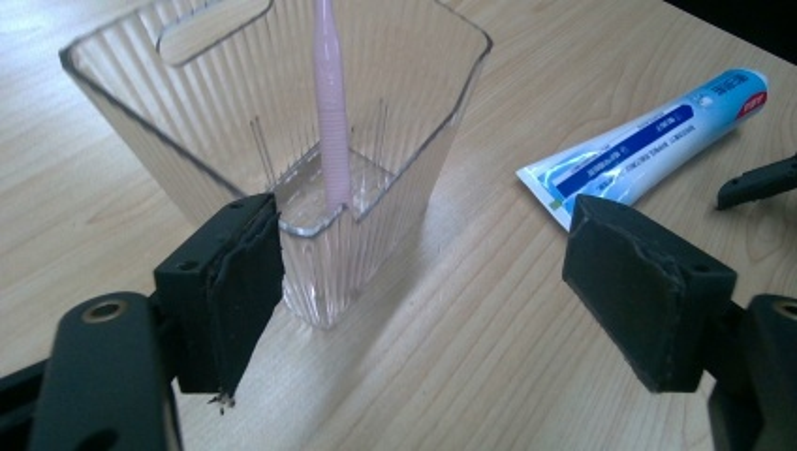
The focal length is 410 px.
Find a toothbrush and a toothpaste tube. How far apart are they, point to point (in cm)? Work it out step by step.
Toothbrush: pixel (329, 94), depth ≈ 16.9 cm
Toothpaste tube: pixel (615, 164), depth ≈ 24.2 cm
Gap across the image ≈ 15.9 cm
Depth gap = 24.2 − 16.9 = 7.3 cm
Straight-line distance = √(gap across the image² + depth gap²) = √(15.9² + 7.3²) = 17.5 cm
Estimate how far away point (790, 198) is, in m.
0.27
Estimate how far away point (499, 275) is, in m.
0.22
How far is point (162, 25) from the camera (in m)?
0.14
